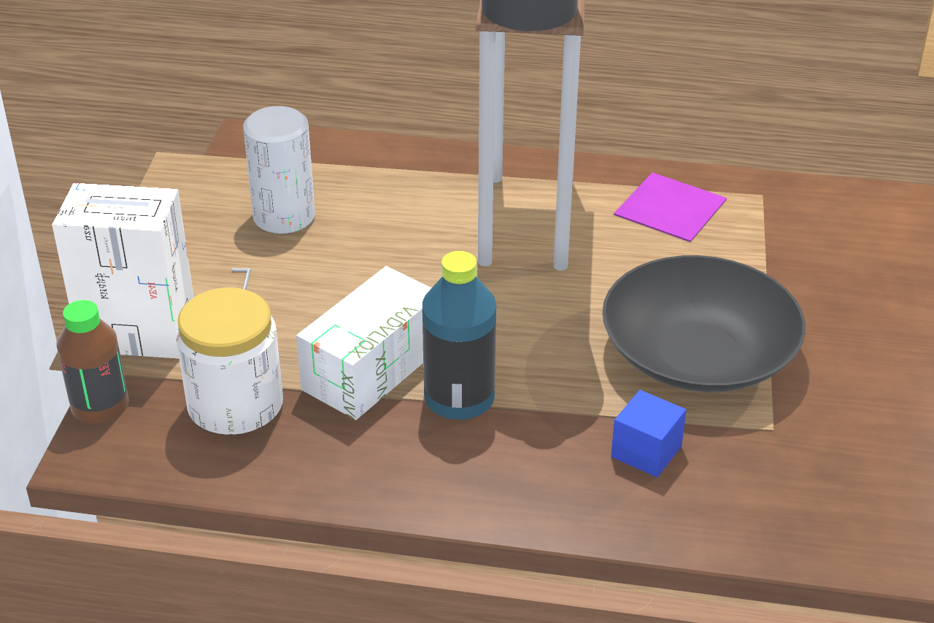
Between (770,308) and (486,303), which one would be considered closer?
(486,303)

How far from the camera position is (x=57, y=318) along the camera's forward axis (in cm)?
278.8

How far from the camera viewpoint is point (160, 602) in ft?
3.882

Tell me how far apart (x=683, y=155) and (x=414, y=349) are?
6.127 ft

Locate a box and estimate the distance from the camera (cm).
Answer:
(127,261), 139.2 cm

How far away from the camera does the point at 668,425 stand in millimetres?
1331

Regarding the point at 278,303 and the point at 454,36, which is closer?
the point at 278,303

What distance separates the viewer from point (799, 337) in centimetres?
142.9

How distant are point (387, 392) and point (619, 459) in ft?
0.742

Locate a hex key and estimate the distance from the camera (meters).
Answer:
(246, 276), 1.556 meters

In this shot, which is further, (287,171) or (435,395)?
(287,171)

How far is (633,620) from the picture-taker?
1104mm

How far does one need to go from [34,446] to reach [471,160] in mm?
758

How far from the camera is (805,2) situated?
370.3cm

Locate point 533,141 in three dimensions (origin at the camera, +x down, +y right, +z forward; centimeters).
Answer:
(-35.8, 14.1, 323.5)

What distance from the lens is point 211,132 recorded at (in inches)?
128.38

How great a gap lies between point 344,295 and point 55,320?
1393 millimetres

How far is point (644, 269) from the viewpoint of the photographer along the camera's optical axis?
4.943 feet

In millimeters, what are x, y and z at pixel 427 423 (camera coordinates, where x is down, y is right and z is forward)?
(102, -36, 1399)
